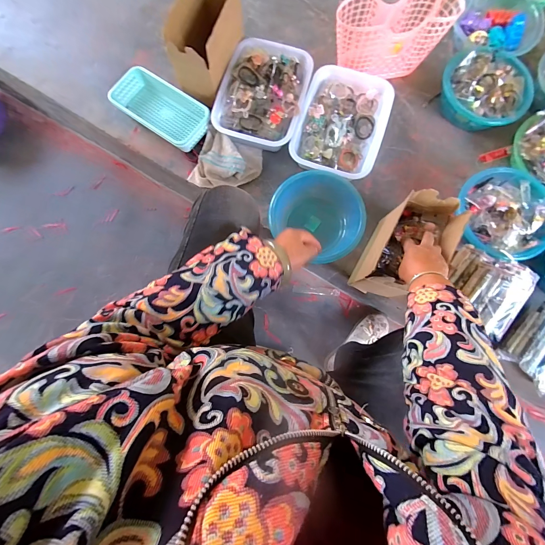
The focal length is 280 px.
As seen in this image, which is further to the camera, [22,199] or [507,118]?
[22,199]

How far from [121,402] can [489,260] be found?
74.5 cm

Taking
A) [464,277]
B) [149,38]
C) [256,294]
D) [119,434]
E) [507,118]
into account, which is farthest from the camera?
[149,38]

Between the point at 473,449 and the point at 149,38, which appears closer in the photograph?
the point at 473,449

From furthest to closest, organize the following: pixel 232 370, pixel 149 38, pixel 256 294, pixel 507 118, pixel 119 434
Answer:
1. pixel 149 38
2. pixel 507 118
3. pixel 256 294
4. pixel 232 370
5. pixel 119 434

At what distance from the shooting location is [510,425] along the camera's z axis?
26.4 centimetres

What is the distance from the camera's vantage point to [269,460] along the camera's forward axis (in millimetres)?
148

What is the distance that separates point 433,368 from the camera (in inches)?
13.34

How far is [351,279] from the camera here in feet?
2.221

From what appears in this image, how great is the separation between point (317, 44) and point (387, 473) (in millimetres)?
1059

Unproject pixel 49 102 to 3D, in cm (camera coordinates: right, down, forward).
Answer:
(-65.3, -49.8, 80.1)

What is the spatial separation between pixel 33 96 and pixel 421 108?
1.152 m

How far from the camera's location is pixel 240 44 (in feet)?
2.361

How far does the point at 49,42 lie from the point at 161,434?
3.928 feet

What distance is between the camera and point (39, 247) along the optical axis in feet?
2.895

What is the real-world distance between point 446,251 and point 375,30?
0.545 meters

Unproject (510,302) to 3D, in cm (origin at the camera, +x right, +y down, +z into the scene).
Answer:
(52.5, 6.6, 62.0)

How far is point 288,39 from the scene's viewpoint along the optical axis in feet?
2.788

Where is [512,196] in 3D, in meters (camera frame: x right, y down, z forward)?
(0.565, -0.178, 0.661)

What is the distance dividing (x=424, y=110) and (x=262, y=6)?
58.2 centimetres

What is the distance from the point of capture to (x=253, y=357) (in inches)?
10.78

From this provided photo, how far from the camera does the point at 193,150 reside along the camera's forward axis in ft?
2.435

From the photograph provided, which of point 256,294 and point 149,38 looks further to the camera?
point 149,38
